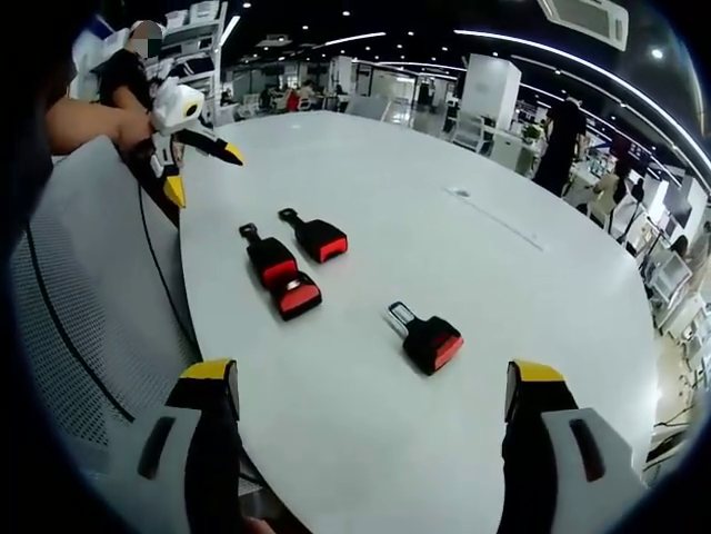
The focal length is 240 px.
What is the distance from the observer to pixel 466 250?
378mm

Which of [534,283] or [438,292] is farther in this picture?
[534,283]

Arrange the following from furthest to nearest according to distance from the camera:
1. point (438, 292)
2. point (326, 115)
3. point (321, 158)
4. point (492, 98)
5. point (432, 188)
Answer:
point (492, 98) → point (326, 115) → point (321, 158) → point (432, 188) → point (438, 292)

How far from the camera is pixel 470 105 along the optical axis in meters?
3.640

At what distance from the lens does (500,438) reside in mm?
157

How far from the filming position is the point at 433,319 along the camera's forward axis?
23.8 centimetres

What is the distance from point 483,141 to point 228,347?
4.112m

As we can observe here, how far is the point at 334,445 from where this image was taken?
15.6 cm

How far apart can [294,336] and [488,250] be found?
35.0 centimetres

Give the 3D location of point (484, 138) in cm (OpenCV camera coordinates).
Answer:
(195.3, -206.3, 304.7)

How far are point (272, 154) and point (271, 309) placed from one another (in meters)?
0.649

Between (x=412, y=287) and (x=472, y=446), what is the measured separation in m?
0.208

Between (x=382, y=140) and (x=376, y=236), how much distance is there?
2.402 ft

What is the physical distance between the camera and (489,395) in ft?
0.640

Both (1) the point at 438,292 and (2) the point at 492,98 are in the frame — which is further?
(2) the point at 492,98

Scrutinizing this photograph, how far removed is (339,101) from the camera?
3.921 m

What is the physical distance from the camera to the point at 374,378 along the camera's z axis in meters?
0.208

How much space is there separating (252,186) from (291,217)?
0.215 metres

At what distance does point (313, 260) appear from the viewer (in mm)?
322

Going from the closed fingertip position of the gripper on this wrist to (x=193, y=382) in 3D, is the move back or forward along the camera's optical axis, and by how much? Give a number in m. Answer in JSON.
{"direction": "back", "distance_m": 0.060}

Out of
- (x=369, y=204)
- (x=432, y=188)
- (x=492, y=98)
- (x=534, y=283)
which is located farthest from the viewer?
(x=492, y=98)

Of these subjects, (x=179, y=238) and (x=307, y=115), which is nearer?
(x=179, y=238)

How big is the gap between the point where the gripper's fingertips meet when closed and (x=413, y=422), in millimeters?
103

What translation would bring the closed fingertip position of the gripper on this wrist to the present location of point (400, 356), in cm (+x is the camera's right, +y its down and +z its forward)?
(3.3, 3.1, 10.3)

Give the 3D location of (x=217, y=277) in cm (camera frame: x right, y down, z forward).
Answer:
(-20.2, 1.6, 27.9)

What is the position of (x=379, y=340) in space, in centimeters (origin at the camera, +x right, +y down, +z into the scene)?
(1.6, 7.9, 24.0)

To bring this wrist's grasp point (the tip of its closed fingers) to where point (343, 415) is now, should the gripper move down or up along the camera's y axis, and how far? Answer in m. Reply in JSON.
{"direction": "down", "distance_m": 0.070}
